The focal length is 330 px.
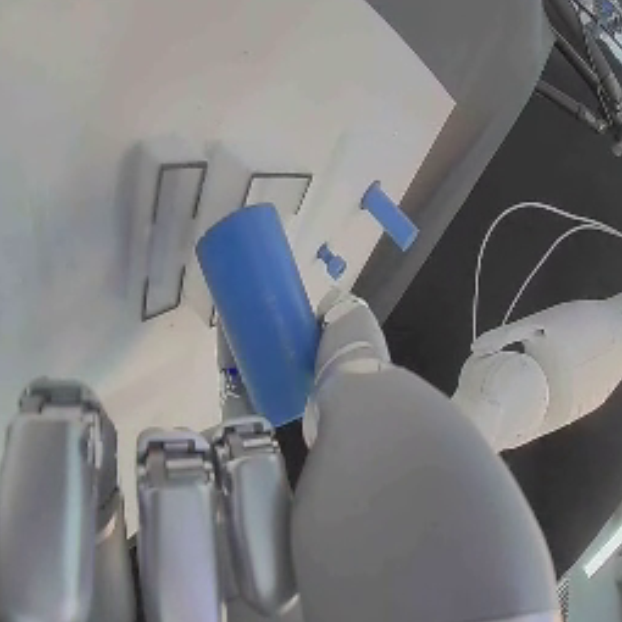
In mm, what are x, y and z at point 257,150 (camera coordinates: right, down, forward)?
(-23, -56, 137)

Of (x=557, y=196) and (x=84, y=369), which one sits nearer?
(x=84, y=369)

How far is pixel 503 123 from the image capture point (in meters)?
0.464

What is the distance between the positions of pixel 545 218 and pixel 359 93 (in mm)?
625

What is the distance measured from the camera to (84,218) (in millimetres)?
91

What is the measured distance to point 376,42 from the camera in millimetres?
147

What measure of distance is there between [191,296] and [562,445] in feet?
3.291

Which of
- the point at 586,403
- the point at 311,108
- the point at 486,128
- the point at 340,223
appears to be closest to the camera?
the point at 311,108

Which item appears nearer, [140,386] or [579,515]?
[140,386]

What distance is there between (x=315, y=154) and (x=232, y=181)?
6.8 centimetres

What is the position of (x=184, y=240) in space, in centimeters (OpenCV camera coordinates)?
(-4.7, -2.2, 11.7)

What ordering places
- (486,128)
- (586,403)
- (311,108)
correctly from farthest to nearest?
(486,128), (586,403), (311,108)

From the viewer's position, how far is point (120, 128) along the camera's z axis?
0.279ft

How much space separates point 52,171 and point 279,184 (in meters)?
0.082

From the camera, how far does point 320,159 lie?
0.174m

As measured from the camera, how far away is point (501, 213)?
2.049 feet

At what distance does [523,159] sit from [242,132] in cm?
68.4

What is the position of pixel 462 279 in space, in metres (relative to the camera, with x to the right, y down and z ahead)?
(0.332, -0.065, 0.686)

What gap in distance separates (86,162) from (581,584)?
106.13 inches

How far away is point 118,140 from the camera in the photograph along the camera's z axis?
87 mm

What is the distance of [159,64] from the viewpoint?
0.273ft

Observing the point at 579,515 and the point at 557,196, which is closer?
the point at 557,196

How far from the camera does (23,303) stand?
85 millimetres
